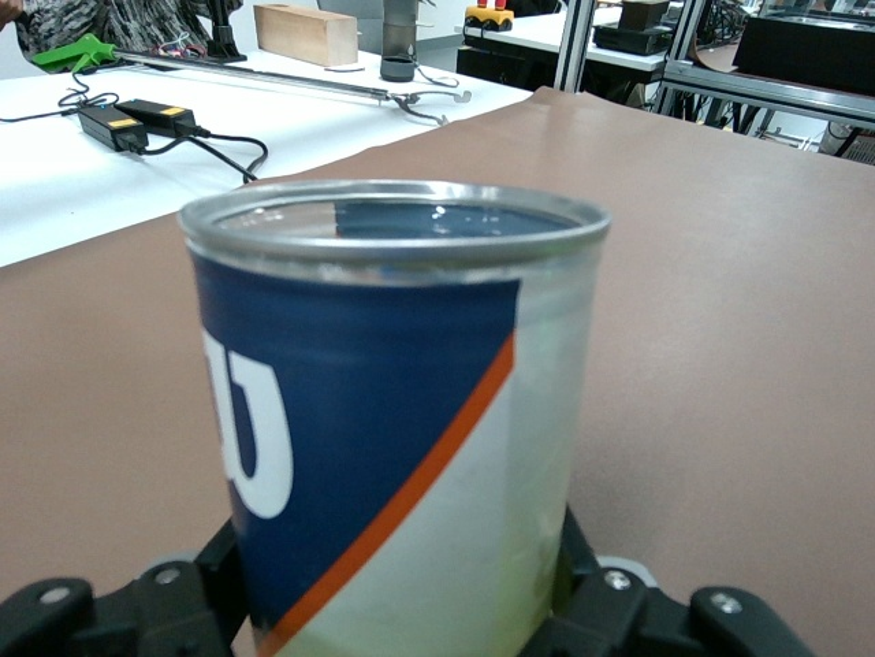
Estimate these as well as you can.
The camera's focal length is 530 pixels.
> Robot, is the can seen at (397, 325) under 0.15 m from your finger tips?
yep
